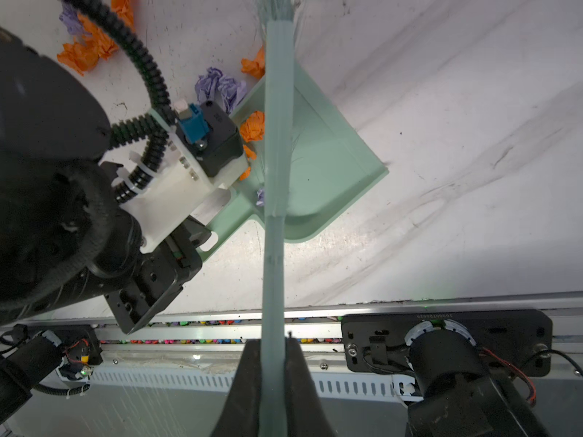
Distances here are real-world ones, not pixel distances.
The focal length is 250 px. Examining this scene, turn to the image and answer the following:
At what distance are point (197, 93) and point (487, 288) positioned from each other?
1.154 feet

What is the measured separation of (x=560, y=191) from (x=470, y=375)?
0.175m

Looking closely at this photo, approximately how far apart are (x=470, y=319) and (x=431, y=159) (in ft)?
0.545

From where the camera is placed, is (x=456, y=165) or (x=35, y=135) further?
(x=456, y=165)

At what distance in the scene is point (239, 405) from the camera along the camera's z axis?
0.065 m

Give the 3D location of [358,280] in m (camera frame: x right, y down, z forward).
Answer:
(0.075, 0.065, 0.289)

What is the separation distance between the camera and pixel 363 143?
0.245m

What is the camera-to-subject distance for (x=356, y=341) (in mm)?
314

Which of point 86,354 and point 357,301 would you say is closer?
point 357,301

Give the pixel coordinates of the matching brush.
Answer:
(278, 113)

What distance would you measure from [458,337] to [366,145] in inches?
8.58

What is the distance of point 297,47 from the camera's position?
0.754ft

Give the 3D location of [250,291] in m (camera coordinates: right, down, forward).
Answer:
(-0.054, 0.088, 0.316)

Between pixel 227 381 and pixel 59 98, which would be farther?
pixel 227 381

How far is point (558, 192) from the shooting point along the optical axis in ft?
0.777

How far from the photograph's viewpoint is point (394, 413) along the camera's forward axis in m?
0.201

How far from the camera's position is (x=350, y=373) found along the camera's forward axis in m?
0.328

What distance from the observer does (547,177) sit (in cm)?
23.5
